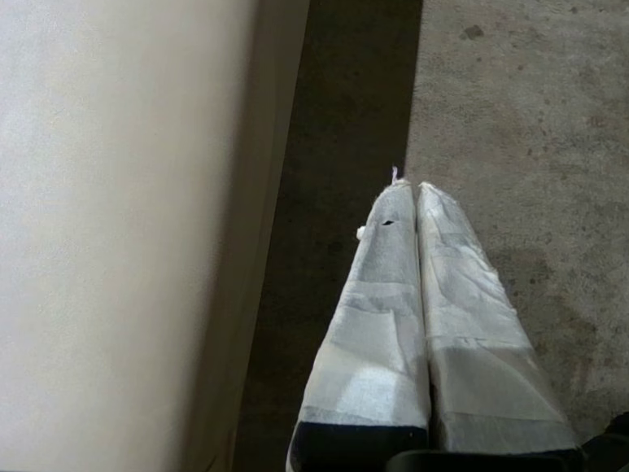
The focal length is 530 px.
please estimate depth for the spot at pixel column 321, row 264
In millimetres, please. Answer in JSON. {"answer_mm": 631}
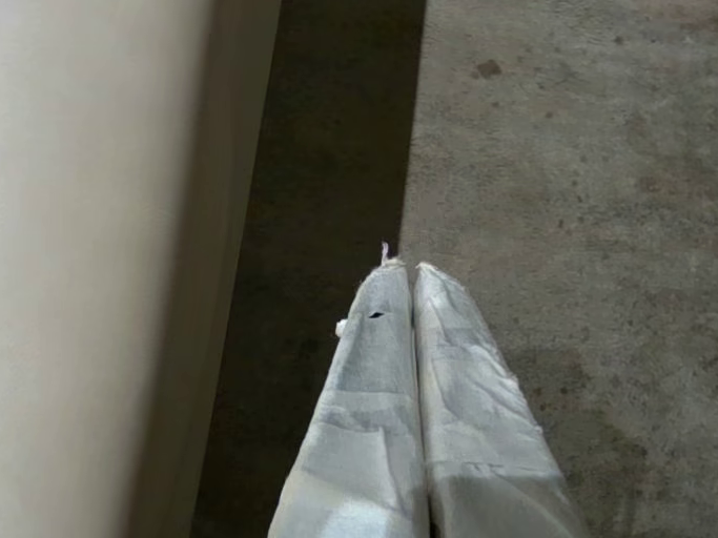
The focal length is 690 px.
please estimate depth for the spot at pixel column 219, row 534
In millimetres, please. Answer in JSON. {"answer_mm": 585}
